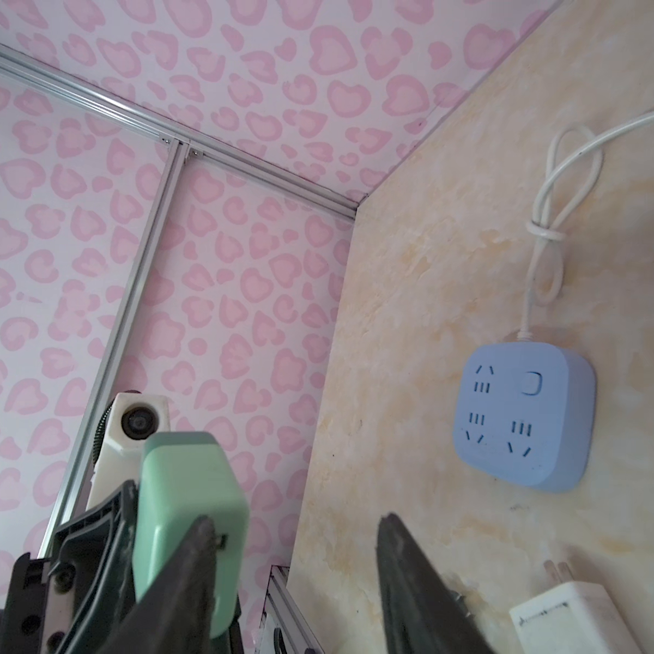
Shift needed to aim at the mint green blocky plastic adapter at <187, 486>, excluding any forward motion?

Left 29 mm, up 6 mm

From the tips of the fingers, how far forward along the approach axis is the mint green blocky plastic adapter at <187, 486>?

Approximately 10 mm

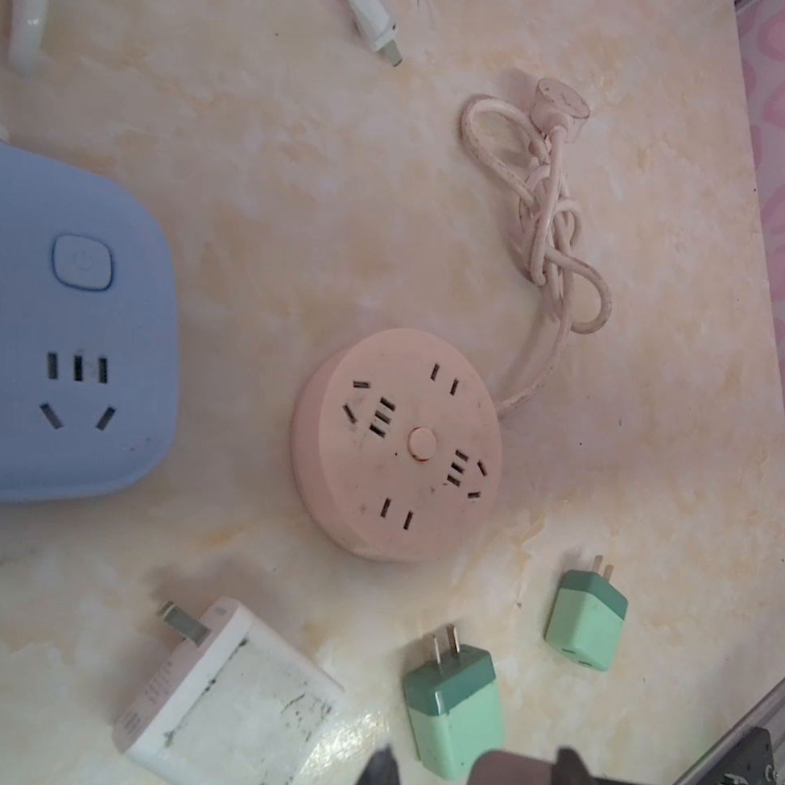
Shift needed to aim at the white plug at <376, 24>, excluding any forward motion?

Left 46 mm, up 150 mm

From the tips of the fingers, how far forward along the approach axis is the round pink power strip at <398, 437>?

Approximately 157 mm

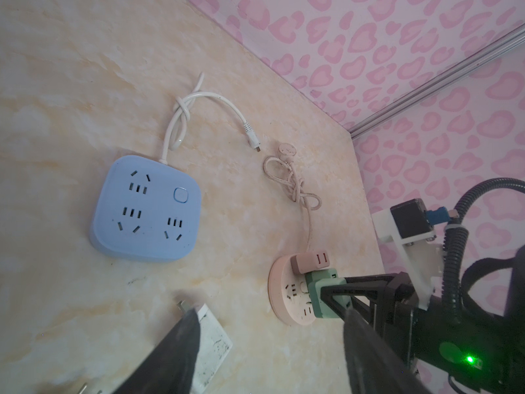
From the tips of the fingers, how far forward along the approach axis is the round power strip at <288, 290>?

Approximately 168 mm

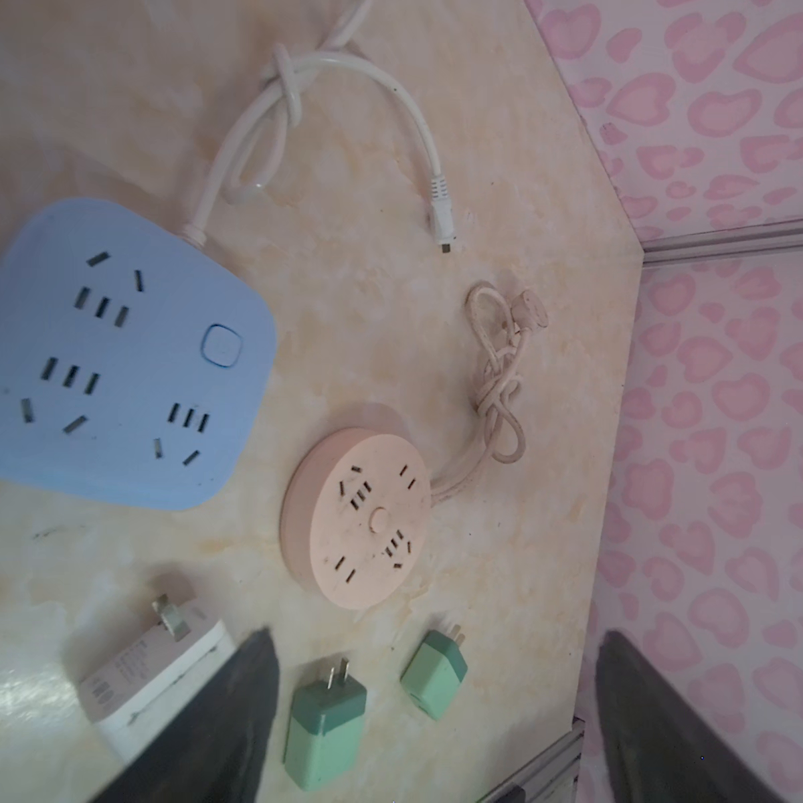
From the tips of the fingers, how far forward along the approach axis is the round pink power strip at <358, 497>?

Approximately 147 mm

